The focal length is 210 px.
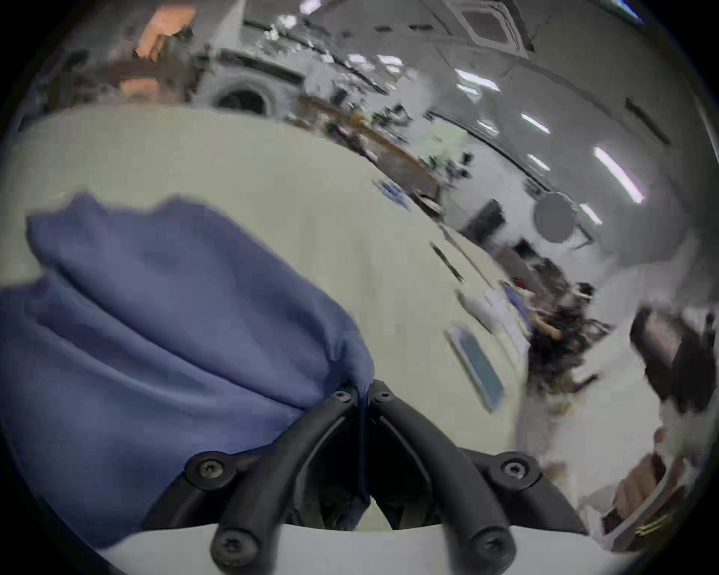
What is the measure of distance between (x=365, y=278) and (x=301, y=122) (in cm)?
139.1

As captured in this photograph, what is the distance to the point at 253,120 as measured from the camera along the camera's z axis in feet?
1.617

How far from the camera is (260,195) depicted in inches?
9.43

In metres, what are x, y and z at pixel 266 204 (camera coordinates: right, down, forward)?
(-0.093, -0.084, 0.190)

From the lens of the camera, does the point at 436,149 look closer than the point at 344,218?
No

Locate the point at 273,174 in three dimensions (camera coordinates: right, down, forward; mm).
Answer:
(-140, -187, 299)

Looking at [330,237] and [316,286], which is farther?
[330,237]

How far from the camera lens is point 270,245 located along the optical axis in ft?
0.536

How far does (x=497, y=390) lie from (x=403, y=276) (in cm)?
24.0

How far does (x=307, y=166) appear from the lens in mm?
403

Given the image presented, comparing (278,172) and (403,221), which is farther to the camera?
(403,221)

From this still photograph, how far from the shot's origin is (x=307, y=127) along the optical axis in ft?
3.747

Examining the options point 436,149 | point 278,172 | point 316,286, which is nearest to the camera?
point 316,286

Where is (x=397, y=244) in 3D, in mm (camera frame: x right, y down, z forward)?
(68, -80, 379)

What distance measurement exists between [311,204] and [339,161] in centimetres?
38.7

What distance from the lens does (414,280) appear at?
1.063 feet

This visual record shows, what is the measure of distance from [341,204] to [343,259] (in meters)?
0.155

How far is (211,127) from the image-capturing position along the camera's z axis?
306 millimetres

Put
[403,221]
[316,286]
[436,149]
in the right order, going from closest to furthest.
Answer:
[316,286] < [403,221] < [436,149]

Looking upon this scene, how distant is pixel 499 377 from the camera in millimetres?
294

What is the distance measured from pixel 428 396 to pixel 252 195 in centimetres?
28.9

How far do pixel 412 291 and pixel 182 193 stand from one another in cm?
31.8

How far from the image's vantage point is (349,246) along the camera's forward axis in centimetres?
27.9
